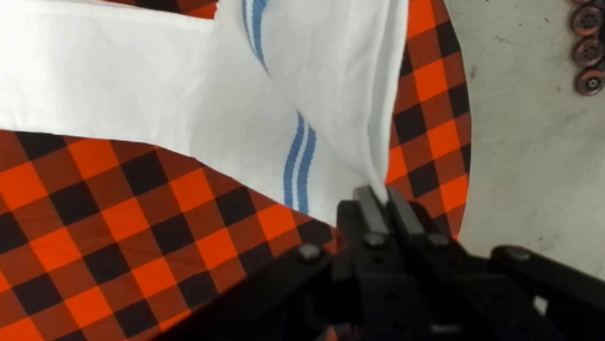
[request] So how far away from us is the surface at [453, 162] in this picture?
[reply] 622 millimetres
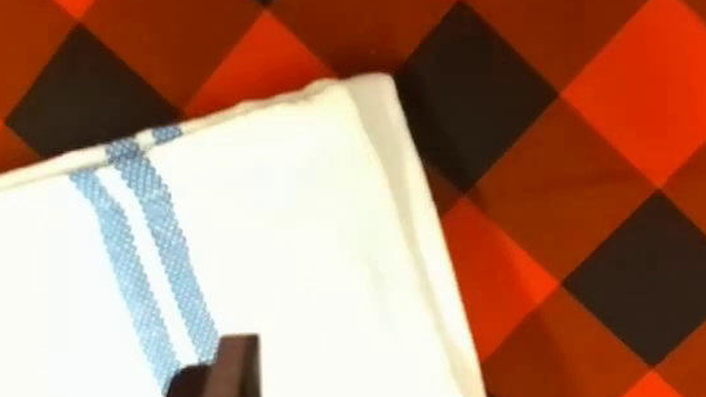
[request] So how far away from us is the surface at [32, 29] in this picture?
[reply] 284 millimetres
